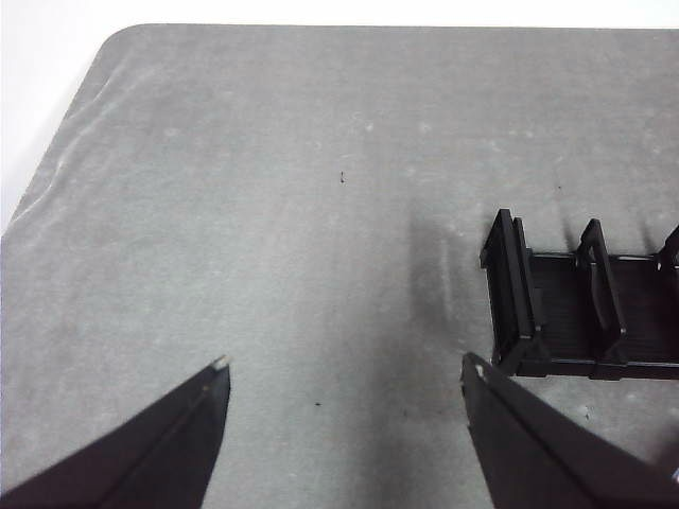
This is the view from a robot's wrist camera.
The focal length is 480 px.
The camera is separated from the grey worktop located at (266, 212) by 512 mm.
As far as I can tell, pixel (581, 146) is 552 mm from the camera.
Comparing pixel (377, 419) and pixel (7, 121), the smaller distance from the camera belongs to pixel (377, 419).
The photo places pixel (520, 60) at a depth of 637 mm.
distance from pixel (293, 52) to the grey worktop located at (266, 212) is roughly 275 mm
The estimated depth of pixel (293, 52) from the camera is 660 mm.
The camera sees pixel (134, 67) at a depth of 652 mm.
